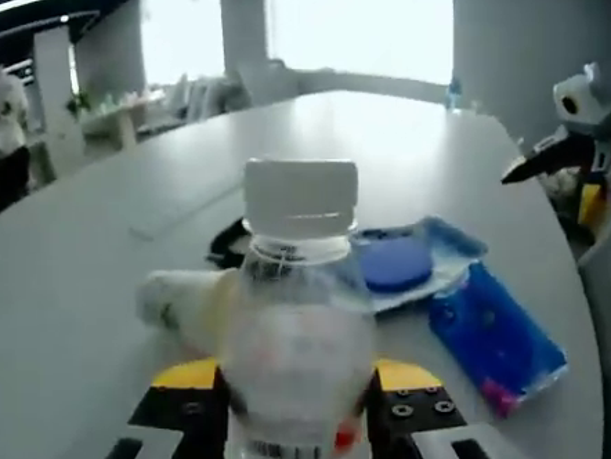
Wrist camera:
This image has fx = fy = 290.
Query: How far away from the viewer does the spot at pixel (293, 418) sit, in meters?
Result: Approx. 0.081 meters.
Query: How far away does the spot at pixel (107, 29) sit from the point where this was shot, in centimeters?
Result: Approx. 327.7 centimeters.
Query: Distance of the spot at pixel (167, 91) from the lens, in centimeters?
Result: Approx. 284.1 centimeters.
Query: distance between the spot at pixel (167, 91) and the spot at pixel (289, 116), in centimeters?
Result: Approx. 262.0 centimeters.
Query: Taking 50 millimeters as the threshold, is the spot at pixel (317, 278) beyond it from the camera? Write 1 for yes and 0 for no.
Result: 1
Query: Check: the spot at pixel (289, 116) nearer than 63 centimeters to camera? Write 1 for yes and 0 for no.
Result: 0
